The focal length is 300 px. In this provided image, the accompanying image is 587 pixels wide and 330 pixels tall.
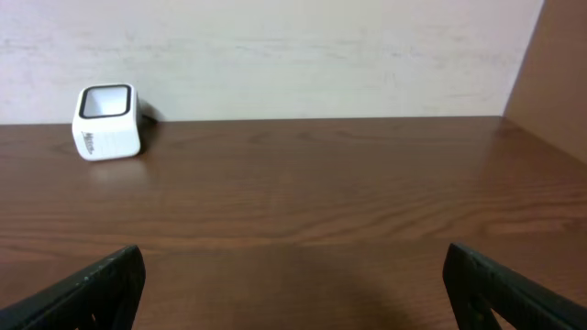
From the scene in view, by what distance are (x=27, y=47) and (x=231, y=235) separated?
50.9cm

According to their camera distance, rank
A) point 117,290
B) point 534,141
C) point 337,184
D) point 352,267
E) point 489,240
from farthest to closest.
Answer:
point 534,141 → point 337,184 → point 489,240 → point 352,267 → point 117,290

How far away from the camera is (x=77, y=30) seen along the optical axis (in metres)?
0.501

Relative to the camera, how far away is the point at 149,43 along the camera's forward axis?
0.522m

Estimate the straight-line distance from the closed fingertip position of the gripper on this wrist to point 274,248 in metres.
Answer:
0.229

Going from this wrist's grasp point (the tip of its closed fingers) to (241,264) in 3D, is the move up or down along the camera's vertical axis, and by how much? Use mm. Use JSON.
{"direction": "down", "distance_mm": 66}

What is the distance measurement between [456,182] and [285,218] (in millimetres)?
260

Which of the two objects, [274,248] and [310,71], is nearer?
[274,248]

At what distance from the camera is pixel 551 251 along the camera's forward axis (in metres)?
0.320

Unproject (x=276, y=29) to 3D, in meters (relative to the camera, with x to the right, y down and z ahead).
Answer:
(-0.026, -0.240, 0.530)

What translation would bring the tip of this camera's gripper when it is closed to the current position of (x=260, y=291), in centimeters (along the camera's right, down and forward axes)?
(-2.7, 8.2, 17.6)

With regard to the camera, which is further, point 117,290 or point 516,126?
point 516,126

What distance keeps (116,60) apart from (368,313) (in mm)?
566

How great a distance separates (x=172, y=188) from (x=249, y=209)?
116 millimetres

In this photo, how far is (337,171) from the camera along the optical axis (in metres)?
0.450

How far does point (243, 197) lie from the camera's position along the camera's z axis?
39.1 cm

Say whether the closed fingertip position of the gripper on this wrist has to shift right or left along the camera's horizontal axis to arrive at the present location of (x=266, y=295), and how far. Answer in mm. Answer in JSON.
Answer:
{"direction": "left", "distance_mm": 22}

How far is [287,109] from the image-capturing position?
61.1 cm

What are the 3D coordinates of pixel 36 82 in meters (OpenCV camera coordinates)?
(-0.465, -0.149, 0.538)

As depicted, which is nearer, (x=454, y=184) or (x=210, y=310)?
(x=210, y=310)

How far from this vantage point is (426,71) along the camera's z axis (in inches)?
23.46

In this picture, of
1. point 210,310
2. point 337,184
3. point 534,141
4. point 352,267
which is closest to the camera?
point 210,310

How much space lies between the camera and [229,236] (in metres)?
0.330

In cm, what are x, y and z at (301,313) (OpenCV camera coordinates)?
(0.9, 12.8, 25.3)

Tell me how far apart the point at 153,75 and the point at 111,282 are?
1.818 ft

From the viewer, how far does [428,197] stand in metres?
0.401

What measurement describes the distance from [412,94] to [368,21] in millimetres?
181
